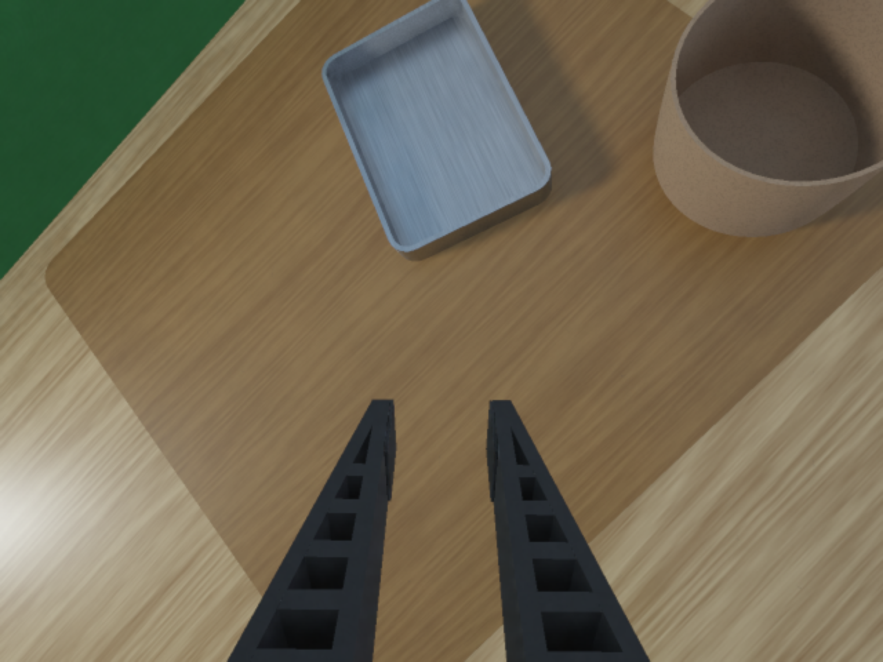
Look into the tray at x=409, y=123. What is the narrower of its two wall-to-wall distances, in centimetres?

11.0 centimeters

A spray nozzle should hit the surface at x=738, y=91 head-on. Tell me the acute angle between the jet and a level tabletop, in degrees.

90 deg

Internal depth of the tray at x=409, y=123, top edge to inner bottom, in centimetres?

2.0 centimeters

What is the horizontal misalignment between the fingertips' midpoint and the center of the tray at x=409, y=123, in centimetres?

21.8 centimeters

